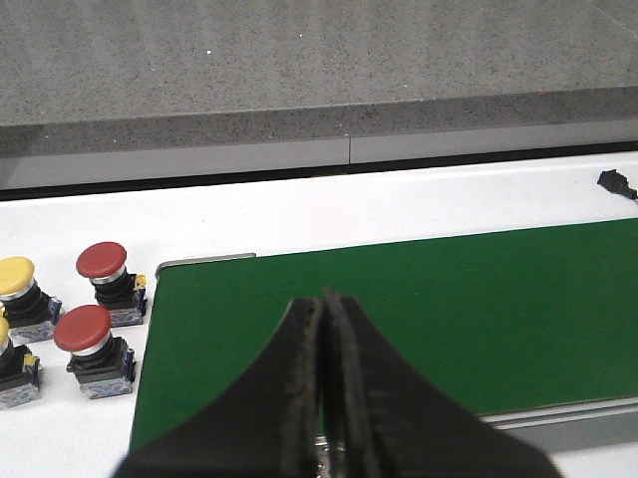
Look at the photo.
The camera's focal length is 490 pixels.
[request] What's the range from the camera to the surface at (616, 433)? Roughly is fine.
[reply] 34cm.
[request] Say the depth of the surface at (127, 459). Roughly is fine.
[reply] 6cm.
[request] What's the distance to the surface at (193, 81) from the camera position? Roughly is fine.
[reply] 56cm.
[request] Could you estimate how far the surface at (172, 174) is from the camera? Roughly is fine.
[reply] 57cm.
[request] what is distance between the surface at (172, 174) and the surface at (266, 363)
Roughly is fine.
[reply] 52cm.
